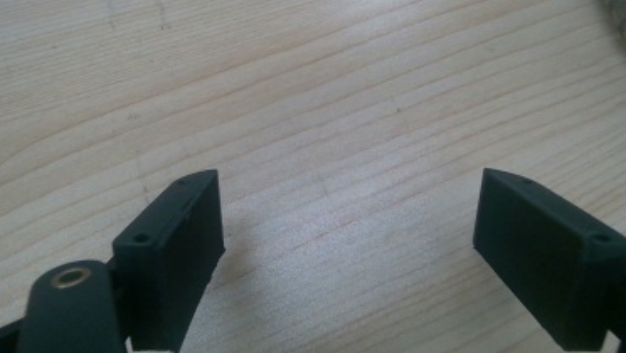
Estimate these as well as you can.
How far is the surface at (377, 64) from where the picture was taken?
143 millimetres
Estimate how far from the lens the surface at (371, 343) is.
105 millimetres
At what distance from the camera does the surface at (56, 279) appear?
62 millimetres
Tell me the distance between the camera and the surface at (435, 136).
131 millimetres
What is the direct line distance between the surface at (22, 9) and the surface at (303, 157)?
142 millimetres
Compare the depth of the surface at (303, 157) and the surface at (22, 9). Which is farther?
the surface at (22, 9)
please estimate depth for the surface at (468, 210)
120 millimetres
